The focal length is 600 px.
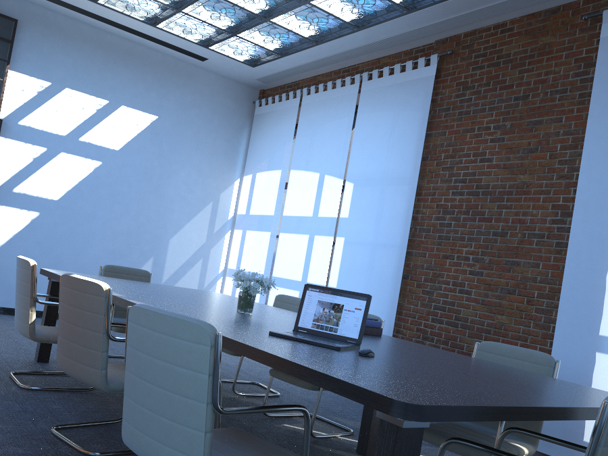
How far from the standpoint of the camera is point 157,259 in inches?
349

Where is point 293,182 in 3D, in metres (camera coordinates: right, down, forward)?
(-0.15, -0.63, 8.44)

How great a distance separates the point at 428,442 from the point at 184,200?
6.56 metres

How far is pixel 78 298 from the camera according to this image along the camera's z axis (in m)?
3.21

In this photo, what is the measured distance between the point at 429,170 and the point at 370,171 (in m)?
0.86

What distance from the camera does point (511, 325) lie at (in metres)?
5.39

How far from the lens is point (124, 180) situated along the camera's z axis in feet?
28.0

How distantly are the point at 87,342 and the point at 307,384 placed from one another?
1.66m

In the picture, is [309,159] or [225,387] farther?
[309,159]

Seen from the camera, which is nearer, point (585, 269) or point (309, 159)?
point (585, 269)

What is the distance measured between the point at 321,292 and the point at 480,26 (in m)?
4.34

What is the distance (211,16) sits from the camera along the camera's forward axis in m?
7.29

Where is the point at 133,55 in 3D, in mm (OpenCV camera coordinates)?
(-2414, -2433, 8567)

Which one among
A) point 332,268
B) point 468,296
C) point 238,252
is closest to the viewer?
point 468,296

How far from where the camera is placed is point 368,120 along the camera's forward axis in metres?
7.40

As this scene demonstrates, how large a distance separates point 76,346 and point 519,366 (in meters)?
2.57

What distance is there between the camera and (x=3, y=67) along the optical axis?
297 inches

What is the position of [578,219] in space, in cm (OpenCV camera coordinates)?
(229, -7, 501)

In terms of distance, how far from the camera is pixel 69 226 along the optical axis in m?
8.11

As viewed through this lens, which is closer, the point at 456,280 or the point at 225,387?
the point at 225,387

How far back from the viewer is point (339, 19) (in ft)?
22.1

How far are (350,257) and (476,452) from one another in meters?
4.23

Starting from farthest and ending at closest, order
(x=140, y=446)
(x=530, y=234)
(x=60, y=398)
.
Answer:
(x=530, y=234) > (x=60, y=398) > (x=140, y=446)
